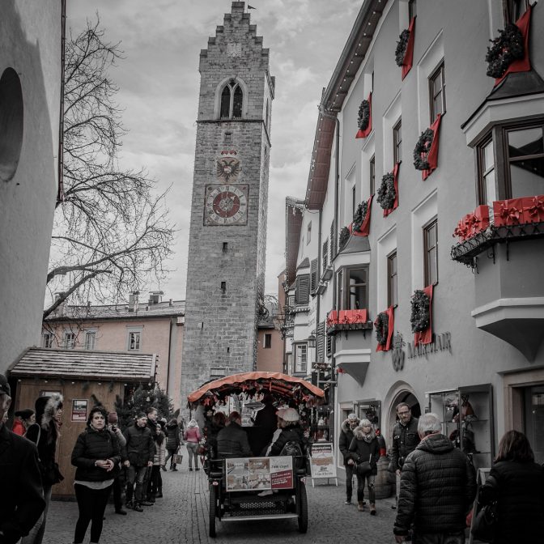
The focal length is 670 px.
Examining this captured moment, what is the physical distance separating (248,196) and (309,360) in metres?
16.8

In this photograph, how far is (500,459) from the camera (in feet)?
18.5

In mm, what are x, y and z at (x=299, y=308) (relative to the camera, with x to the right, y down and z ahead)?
(1359, 1845, 33562)

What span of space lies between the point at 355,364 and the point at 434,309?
5.16m

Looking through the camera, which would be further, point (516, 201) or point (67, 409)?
point (67, 409)

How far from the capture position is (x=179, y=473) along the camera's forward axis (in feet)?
73.1

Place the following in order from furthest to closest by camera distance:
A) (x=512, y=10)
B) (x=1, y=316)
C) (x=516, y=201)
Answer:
(x=1, y=316)
(x=512, y=10)
(x=516, y=201)

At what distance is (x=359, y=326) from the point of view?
17.7m

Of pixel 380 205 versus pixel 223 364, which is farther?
pixel 223 364

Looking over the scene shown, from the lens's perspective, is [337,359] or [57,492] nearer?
[57,492]

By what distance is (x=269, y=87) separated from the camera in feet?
173

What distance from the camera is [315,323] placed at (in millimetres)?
29438

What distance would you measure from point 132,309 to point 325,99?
117 feet

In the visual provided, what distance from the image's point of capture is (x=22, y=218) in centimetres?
1477

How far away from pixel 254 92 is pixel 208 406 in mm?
39983

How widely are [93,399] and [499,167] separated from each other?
31.2 ft

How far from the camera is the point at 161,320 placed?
175 feet

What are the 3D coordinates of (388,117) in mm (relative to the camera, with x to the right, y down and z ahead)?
(3100, -4115, 17875)

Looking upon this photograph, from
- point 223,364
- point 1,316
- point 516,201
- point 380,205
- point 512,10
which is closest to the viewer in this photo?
point 516,201

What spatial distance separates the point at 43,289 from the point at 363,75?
1163 cm

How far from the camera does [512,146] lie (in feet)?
31.7

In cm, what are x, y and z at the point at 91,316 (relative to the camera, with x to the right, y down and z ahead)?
(-496, 123, 1836)

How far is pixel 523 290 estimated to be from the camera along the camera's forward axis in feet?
29.8
